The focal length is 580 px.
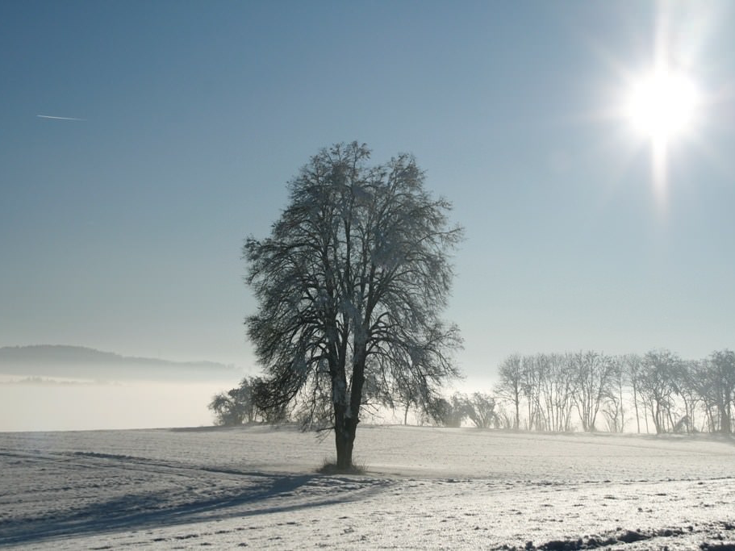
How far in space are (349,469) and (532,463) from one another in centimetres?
1171

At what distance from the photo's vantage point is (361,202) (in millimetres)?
25186

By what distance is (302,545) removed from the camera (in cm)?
873

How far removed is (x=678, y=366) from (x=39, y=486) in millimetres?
81310

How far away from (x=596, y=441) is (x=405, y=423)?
27968 millimetres

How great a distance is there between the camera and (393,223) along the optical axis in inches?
985

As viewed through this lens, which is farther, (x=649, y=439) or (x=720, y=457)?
(x=649, y=439)

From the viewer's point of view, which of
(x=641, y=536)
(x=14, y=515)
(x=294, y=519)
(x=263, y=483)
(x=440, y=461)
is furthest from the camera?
(x=440, y=461)

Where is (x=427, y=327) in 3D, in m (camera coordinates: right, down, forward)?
(2.58, 2.27, 25.03)

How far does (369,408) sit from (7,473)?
14.9m

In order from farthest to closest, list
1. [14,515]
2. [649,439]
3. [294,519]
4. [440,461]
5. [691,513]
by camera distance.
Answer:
1. [649,439]
2. [440,461]
3. [14,515]
4. [294,519]
5. [691,513]

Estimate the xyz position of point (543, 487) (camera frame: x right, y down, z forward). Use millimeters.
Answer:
(5575, 6735, 18406)

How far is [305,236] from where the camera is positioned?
25318mm

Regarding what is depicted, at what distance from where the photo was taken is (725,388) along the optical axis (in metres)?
78.3

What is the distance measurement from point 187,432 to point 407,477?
37725 millimetres

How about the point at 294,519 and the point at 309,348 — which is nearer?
the point at 294,519

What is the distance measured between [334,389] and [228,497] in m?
6.41

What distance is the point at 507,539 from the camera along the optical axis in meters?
8.30

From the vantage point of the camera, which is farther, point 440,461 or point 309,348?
point 440,461

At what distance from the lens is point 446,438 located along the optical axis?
54.9 meters

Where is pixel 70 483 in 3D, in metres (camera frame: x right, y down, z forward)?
(-10.62, 7.44, 20.45)

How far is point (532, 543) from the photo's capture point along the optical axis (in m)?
7.95

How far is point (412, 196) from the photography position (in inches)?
1018
